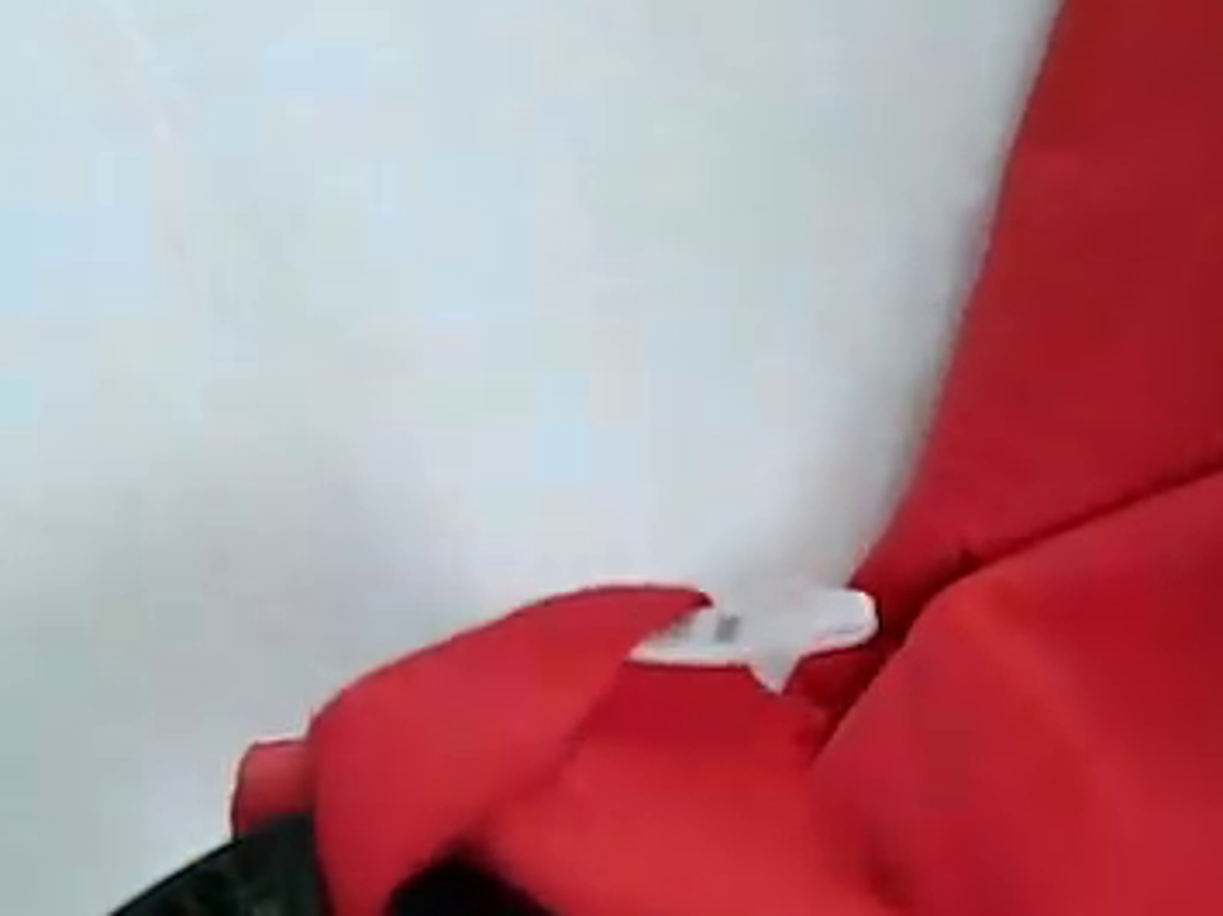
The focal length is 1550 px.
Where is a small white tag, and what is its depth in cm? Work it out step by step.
Pixel: (763, 638)
Edges: (665, 664), (878, 621)
Size in the image = √((878 - 665)² + (664 - 621)²) = 217 px
Real size ≈ 2.6 cm
Depth = focal length · real size / size in the image = 1550 · 2.6 / 217 = 18.6 cm
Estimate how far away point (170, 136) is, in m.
0.223
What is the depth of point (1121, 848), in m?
0.167
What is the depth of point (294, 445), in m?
0.220
